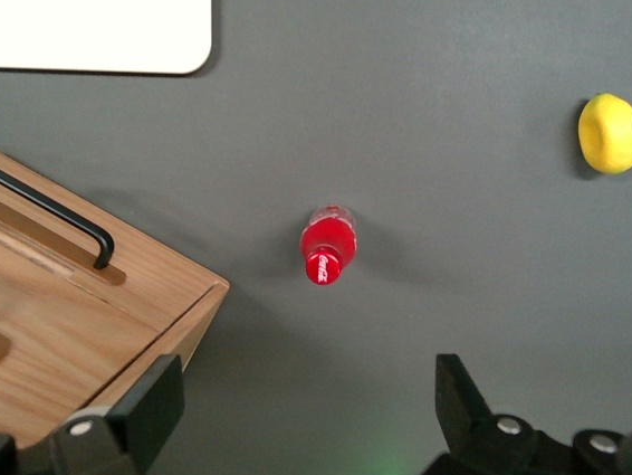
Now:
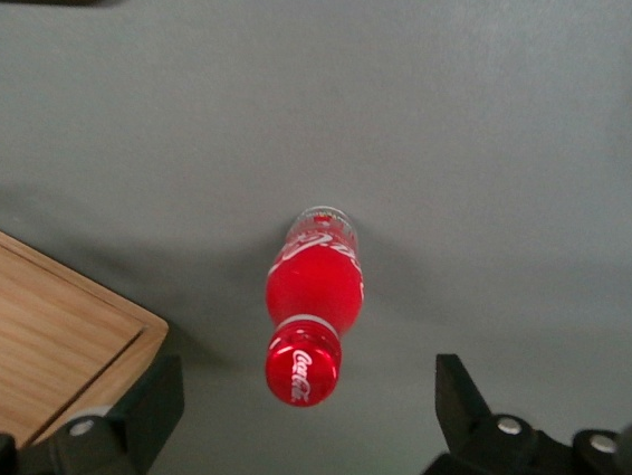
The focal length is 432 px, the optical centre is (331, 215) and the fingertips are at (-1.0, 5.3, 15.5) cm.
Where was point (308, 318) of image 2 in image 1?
[325, 245]
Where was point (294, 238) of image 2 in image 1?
[315, 216]
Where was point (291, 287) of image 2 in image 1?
[315, 235]
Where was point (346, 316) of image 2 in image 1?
[347, 252]
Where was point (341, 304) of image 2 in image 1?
[343, 246]
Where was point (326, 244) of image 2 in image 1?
[335, 217]
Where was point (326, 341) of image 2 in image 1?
[336, 254]
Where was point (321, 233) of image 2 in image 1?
[331, 212]
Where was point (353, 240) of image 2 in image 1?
[352, 221]
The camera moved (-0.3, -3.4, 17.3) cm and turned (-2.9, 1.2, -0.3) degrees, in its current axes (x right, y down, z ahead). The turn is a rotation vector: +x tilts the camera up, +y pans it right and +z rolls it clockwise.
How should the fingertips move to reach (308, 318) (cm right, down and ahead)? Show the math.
In image 1: (325, 245)
Lens distortion: small
Without the rotation = (325, 245) rotated by (2.9, -1.2, 0.3) degrees = (316, 223)
Parallax in y = 223 - 318 = -95 px
Pixels from centre = 223 - 215 = 8 px
Depth = (focal length * move down - pixels from centre * move ahead) / parallax = (432 * (-3.4) - 8 * 17.3) / (-95) = (-1468.8 - 138.4) / (-95) = -1607.2 / (-95) = 16.9 cm
Right of the camera = (x - centre x) * depth / focal length = (308 - 331) * 16.9 / 432 = -0.9 cm
Down from the camera = (y - centre y) * depth / focal length = (318 - 215) * 16.9 / 432 = 4.0 cm
Offset = (right, down, depth) - fingertips = (-0.9, 4.0, 16.9) - (-1.0, 5.3, 15.5) = (0.1, -1.3, 1.4) cm
If I closed now, would that point be between the fingertips? no
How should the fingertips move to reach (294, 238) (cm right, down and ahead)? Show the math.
In image 1: (315, 216)
Lens distortion: small
Without the rotation = (315, 216) rotated by (2.9, -1.2, 0.3) degrees = (306, 194)
Parallax in y = 194 - 238 = -44 px
Pixels from centre = 194 - 215 = -21 px
Depth = (focal length * move down - pixels from centre * move ahead) / parallax = (432 * (-3.4) - (-21) * 17.3) / (-44) = (-1468.8 - (-363.3)) / (-44) = -1105.5 / (-44) = 25.1 cm
Right of the camera = (x - centre x) * depth / focal length = (294 - 331) * 25.1 / 432 = -2.1 cm
Down from the camera = (y - centre y) * depth / focal length = (238 - 215) * 25.1 / 432 = 1.3 cm
Offset = (right, down, depth) - fingertips = (-2.1, 1.3, 25.1) - (-1.0, 5.3, 15.5) = (-1.1, -4.0, 9.6) cm
If I closed now, would that point be between the fingertips? no
